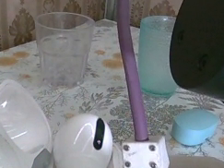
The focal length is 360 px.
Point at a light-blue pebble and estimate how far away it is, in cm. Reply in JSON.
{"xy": [194, 127], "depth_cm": 40.4}
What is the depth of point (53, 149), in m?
0.096
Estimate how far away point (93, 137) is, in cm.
9.0
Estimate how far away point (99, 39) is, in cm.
71.3
